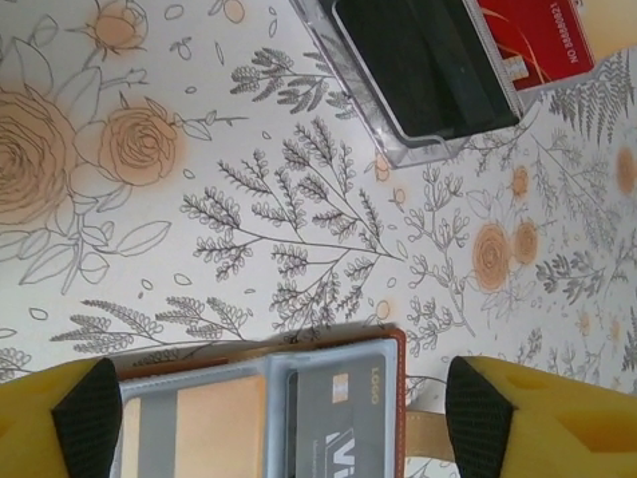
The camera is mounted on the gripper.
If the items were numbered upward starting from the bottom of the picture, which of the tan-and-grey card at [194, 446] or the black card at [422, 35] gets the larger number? the black card
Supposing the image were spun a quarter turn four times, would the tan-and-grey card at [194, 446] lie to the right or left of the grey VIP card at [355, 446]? left
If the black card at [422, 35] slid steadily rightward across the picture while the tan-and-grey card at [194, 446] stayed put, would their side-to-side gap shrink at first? no
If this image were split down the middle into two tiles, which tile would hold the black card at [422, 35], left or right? right
